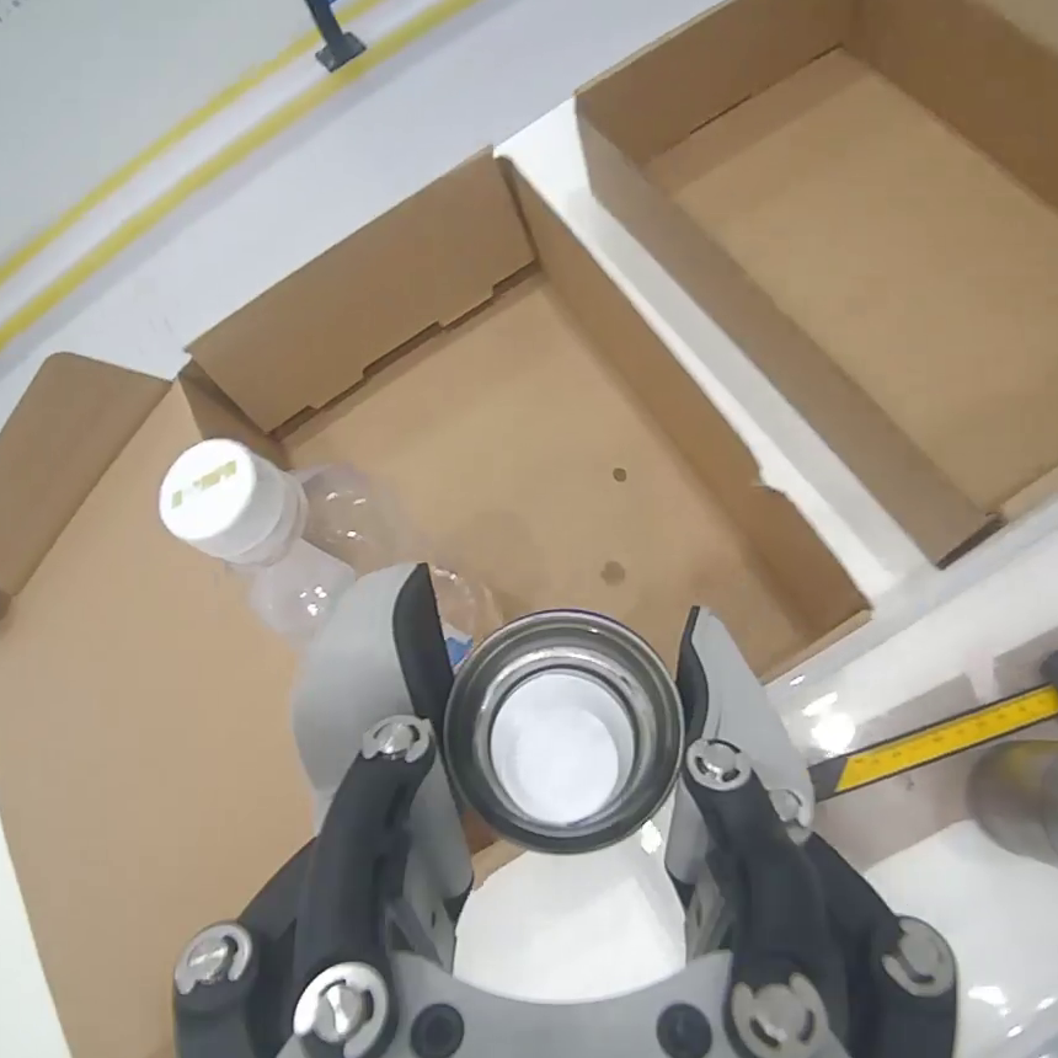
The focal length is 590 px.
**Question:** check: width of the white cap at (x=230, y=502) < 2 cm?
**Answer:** Nope.

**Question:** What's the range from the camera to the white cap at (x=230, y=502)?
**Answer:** The white cap at (x=230, y=502) has a depth from the camera of 5.9 in.

